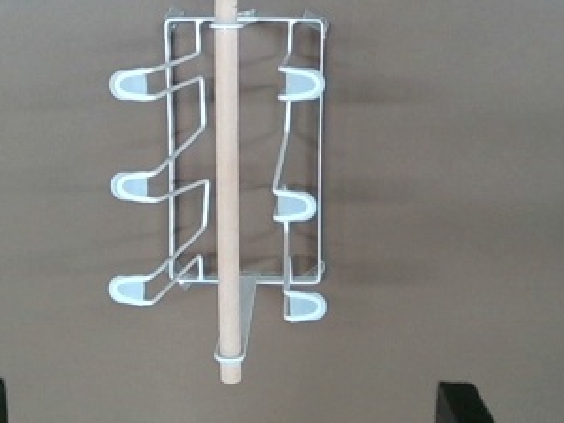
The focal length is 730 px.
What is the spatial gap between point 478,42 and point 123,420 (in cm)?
47.0

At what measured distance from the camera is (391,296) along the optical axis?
2.162 ft

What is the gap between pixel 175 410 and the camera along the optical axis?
27.34 inches

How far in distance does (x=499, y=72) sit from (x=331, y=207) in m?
0.182

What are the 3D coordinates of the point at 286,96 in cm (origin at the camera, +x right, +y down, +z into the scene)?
(0.3, -7.3, 45.7)

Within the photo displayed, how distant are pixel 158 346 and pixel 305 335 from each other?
0.442 feet

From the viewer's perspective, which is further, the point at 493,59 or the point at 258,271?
the point at 258,271

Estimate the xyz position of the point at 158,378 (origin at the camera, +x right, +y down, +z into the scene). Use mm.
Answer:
(-114, 154, 686)

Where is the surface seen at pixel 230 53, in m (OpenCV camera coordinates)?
(-0.031, -0.095, 0.433)

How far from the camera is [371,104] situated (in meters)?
0.614

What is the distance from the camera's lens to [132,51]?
608mm

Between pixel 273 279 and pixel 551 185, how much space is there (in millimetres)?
254

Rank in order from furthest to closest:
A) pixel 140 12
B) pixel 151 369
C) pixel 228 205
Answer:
pixel 151 369, pixel 140 12, pixel 228 205

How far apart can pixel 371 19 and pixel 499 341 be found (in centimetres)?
30.8

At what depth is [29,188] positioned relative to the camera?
2.105ft

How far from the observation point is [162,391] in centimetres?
69.0

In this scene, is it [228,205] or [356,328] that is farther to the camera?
[356,328]

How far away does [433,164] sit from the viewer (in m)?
0.627

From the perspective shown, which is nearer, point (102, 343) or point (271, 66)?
point (271, 66)

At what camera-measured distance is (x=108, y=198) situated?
25.27 inches

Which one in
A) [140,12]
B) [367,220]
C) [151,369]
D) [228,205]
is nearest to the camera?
[228,205]

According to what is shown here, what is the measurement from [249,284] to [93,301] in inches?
5.78

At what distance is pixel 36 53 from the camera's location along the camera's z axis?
0.610 meters
